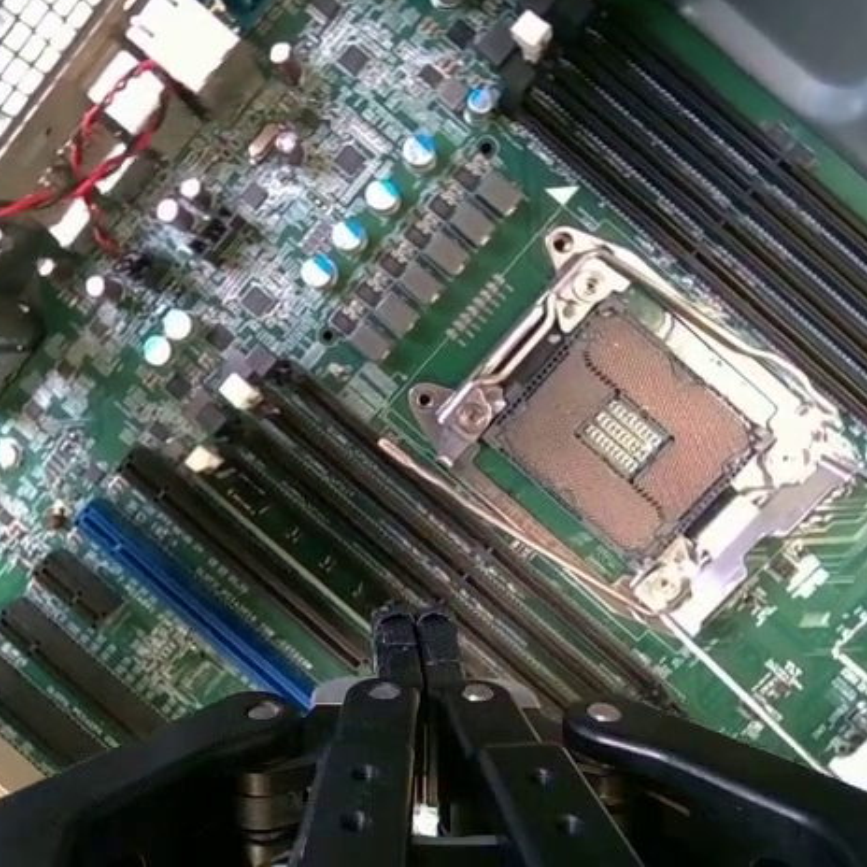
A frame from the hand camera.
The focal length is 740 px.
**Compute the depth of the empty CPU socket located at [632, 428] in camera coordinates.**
I'd say 19.9cm.

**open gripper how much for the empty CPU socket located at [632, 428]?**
5.9cm or so.

